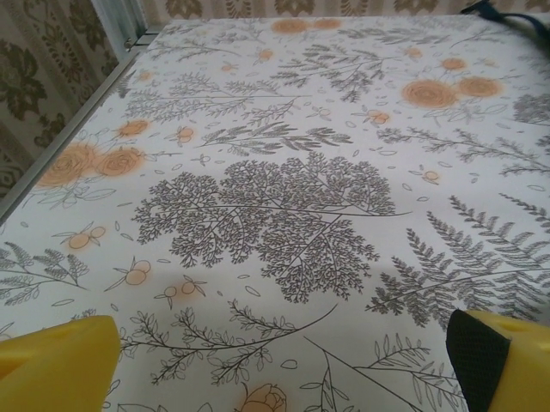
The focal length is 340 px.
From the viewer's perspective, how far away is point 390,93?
0.883ft

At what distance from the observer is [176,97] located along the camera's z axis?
0.945 ft

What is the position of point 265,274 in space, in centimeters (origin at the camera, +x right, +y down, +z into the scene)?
(-0.7, 3.5, 17.2)

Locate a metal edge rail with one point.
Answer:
[76, 126]

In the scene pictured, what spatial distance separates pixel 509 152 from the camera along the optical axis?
0.22m

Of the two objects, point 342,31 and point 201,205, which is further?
point 342,31

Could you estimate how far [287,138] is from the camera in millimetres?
241

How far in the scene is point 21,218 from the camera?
0.21 meters

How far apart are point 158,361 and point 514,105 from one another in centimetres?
29.0

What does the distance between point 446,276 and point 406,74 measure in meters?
0.20

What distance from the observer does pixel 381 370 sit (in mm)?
140

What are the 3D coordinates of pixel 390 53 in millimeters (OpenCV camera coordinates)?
(105, -143, 311)

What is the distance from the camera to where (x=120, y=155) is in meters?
0.24

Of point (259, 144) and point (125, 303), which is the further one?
point (259, 144)

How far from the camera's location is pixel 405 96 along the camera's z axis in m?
0.27

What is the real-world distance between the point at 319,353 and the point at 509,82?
26.5 cm

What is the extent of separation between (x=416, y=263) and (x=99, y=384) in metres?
0.15

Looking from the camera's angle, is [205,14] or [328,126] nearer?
[328,126]
